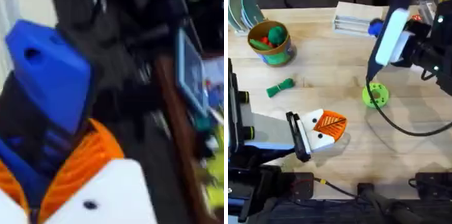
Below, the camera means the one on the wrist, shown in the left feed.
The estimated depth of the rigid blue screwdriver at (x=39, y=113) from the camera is 16 centimeters.
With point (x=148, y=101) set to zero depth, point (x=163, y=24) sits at 176 centimeters.
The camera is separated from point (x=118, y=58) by 309 centimeters.
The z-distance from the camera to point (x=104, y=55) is 284 centimeters.
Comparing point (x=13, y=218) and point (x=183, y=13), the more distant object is point (x=183, y=13).
